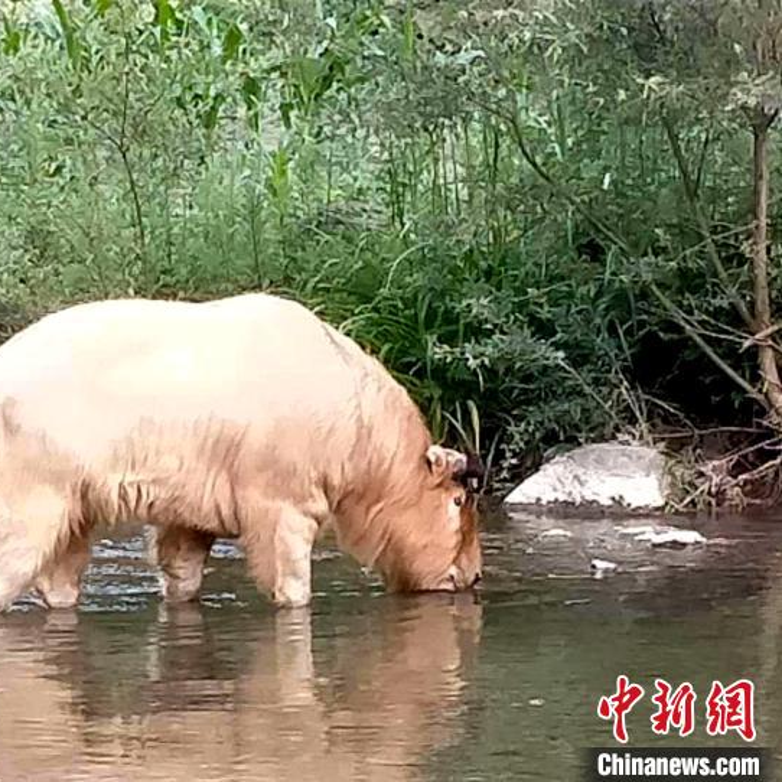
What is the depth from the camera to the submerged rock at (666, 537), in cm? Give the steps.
Edge pixels: (633, 539), (705, 537)
Actual span parallel to the image plane: about 34.8 cm
Span in the image = sqrt((705 - 633)^2 + (539 - 537)^2) = 72 px
Focal length: about 2120 px
Depth = focal length * actual span / span in the image = 2120 * 34.8 / 72 = 1024.7 cm
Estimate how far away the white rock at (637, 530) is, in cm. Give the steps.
Edge pixels: (614, 530), (655, 528)
Actual span parallel to the image plane: about 20.5 cm
Span in the image = sqrt((655 - 614)^2 + (530 - 528)^2) = 41 px
Depth = focal length * actual span / span in the image = 2120 * 20.5 / 41 = 1060.0 cm
